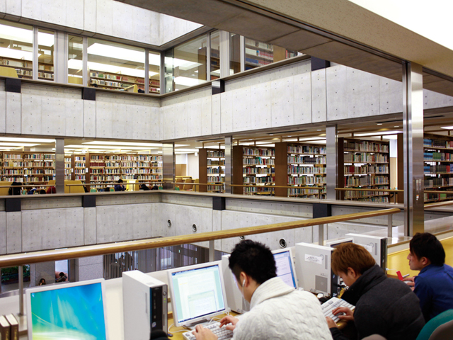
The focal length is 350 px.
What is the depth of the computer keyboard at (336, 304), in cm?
236.7
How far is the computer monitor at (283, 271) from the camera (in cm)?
262.3
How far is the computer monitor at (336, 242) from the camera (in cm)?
293.8
